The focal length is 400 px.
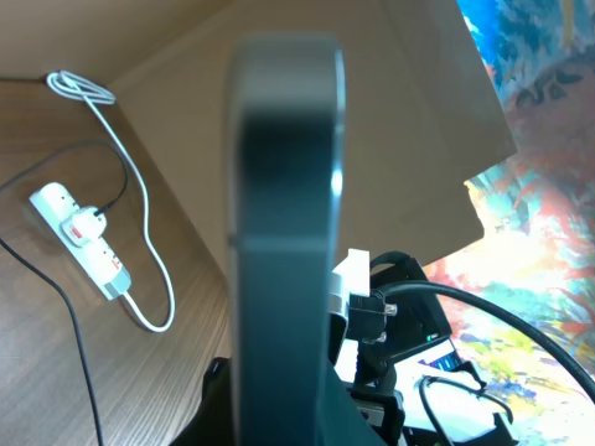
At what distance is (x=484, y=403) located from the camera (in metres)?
0.438

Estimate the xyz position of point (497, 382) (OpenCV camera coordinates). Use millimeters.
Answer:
(1391, 1109, 2846)

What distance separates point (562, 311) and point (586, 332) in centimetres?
23.8

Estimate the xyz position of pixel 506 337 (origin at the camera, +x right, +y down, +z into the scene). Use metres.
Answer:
(1.397, 0.769, 2.748)

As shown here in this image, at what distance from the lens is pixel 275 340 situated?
0.175 feet

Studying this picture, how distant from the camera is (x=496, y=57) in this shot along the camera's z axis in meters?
2.310

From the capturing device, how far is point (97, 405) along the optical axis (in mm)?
524

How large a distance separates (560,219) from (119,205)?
104.69 inches

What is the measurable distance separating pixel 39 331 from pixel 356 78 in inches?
31.34

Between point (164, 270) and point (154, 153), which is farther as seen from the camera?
point (154, 153)

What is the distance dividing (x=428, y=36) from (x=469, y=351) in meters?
2.449

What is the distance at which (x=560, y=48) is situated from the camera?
2.287 m

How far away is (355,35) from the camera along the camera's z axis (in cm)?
90.5

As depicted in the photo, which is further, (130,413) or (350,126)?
(350,126)

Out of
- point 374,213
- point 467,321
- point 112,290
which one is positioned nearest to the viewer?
point 112,290

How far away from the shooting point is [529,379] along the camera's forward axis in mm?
2823

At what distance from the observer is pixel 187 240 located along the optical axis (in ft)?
3.205

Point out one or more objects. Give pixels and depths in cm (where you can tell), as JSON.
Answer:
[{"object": "black cable", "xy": [78, 335]}, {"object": "socket", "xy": [83, 236], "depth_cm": 57.9}]
